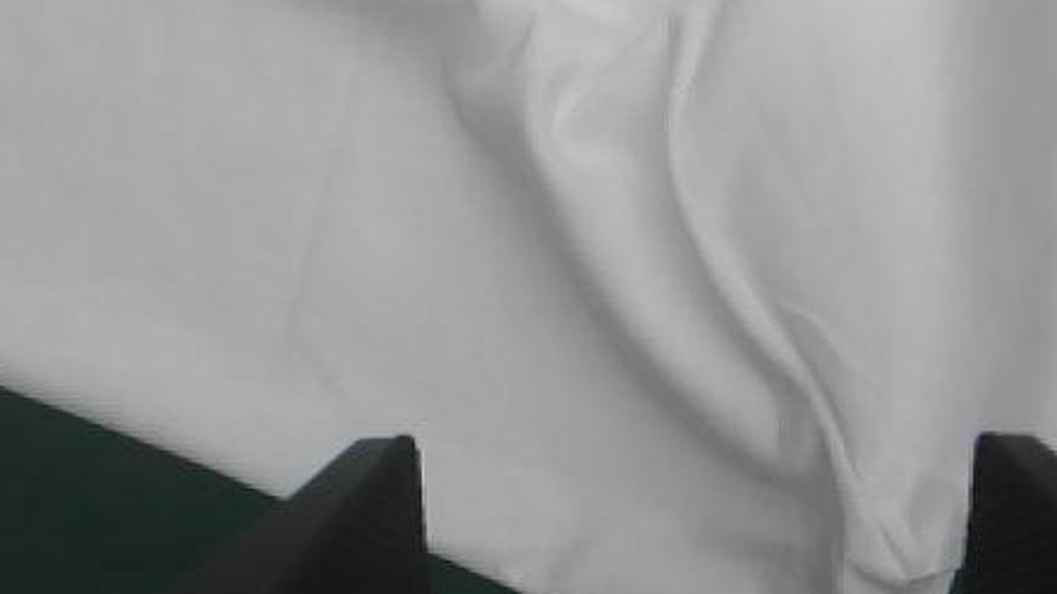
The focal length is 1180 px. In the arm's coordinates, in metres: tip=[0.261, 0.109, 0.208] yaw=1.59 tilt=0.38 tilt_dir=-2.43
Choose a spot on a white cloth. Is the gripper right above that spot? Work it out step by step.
White cloth: pixel (598, 92)
Spot straight below the gripper: (829, 323)
Offset right in the picture ≈ -0.051 m
Offset up in the picture ≈ 0.047 m
Picture right, in the arm's axes = (cos(yaw), sin(yaw)) = (cos(1.59), sin(1.59)) = (-0.019, 1.000)
Picture up, in the arm's axes = (-sin(yaw), cos(yaw)) = (-1.000, -0.019)
Move = offset right × picture right + offset up × picture up = -0.051 × (-0.019, 1.000) + 0.047 × (-1.000, -0.019) = (-0.046, -0.052) m
Target = tip + move = (0.261, 0.109) + (-0.046, -0.052) = (0.215, 0.057) m
Length of the move = √((-0.046)² + (-0.052)²) = 0.069 m
Lined up (within 0.02 m)? 0.069 ≥ 0.02, so no
